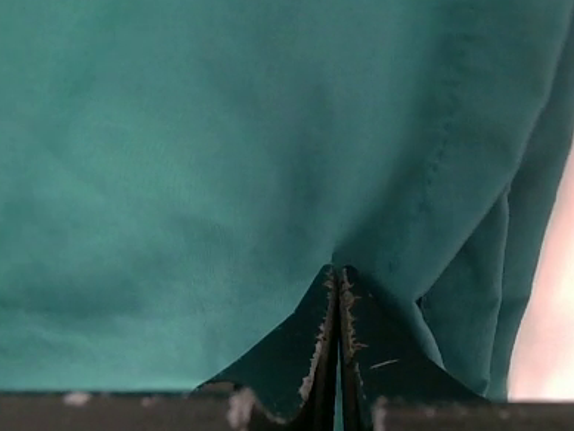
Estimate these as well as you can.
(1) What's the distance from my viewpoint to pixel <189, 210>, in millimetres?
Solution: Roughly 172 millimetres
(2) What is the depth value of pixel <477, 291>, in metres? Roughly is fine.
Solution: Roughly 0.14 metres
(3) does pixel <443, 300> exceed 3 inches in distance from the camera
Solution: Yes
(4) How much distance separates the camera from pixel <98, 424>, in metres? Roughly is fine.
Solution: Roughly 0.03 metres
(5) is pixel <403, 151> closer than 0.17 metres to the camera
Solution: Yes
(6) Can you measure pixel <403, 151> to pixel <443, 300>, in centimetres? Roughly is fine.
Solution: Roughly 4 centimetres
